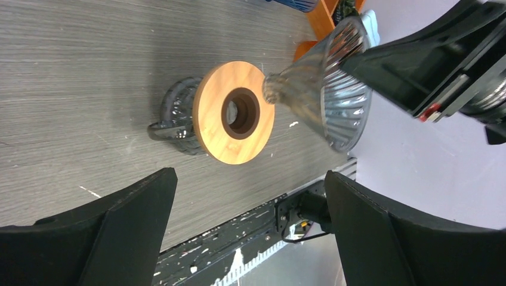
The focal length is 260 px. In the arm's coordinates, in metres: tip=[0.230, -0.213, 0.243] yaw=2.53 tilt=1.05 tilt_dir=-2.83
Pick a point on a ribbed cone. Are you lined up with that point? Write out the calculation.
Ribbed cone: pixel (332, 103)
Where the gripper would land if it went straight down: (110, 144)
Gap right in the picture ~ 0.124 m
Gap up in the picture ~ 0.046 m
Picture right, in the arm's axes = (cos(yaw), sin(yaw)) = (cos(2.53), sin(2.53)) = (-0.819, 0.574)
Picture up, in the arm's axes = (-sin(yaw), cos(yaw)) = (-0.574, -0.819)
Move = gap right * picture right + gap up * picture up = 0.124 * (-0.819, 0.574) + 0.046 * (-0.574, -0.819) = (-0.128, 0.034) m
Goal = tip + move = (0.230, -0.213) + (-0.128, 0.034) = (0.102, -0.179) m
Length of the move = sqrt((-0.128)**2 + 0.034**2) = 0.132 m
Lined up (within 0.02 m)? 0.132 >= 0.02, so no
